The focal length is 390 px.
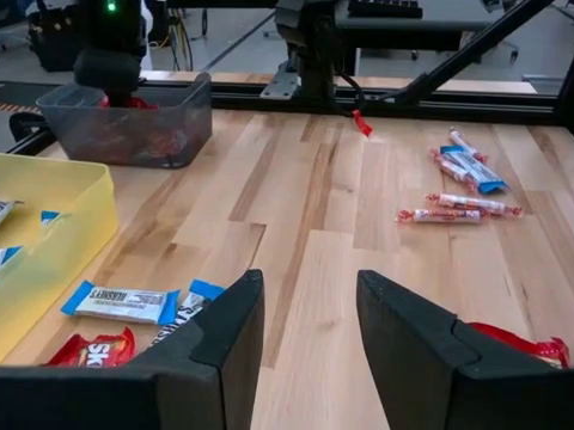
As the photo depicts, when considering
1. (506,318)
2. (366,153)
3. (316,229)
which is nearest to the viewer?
(506,318)

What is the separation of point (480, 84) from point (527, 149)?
21.4 centimetres

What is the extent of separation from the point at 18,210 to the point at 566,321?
0.53 m

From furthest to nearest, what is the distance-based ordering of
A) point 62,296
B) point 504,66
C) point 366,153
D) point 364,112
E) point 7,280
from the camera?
point 504,66 > point 364,112 > point 366,153 > point 62,296 > point 7,280

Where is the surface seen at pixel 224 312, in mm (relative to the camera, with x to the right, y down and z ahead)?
(-13, 20, 77)

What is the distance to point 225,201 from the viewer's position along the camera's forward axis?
1.410 feet

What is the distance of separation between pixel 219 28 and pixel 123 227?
14.173 feet

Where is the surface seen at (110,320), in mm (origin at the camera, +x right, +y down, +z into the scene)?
(-140, 84, 300)

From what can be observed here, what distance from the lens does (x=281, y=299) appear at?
0.32 metres

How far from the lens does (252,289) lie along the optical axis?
3.53 inches

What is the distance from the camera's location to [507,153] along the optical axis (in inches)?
19.50

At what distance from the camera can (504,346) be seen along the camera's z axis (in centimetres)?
6.5

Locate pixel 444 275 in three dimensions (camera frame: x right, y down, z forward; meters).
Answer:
(0.134, 0.052, 0.333)

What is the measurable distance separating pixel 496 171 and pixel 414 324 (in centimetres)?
45.6

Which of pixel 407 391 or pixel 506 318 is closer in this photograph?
pixel 407 391

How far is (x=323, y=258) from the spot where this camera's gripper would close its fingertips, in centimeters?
24.7

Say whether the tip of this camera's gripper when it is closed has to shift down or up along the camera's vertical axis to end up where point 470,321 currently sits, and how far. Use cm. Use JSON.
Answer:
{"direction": "down", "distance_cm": 6.1}

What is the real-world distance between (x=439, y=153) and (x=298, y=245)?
236 mm

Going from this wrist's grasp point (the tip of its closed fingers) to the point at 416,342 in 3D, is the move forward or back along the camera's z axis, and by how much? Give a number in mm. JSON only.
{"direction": "back", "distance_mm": 39}

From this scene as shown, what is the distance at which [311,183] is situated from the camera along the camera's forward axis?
0.45m

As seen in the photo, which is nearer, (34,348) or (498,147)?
(34,348)

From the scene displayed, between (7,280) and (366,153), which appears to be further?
(366,153)

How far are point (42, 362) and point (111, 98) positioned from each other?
0.30 m

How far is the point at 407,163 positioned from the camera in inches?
18.96

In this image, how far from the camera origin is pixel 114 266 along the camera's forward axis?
35.0 centimetres

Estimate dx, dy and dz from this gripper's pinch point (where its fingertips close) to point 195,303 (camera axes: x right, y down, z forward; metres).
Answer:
(-0.079, 0.050, 0.194)

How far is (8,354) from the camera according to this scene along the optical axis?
279 mm
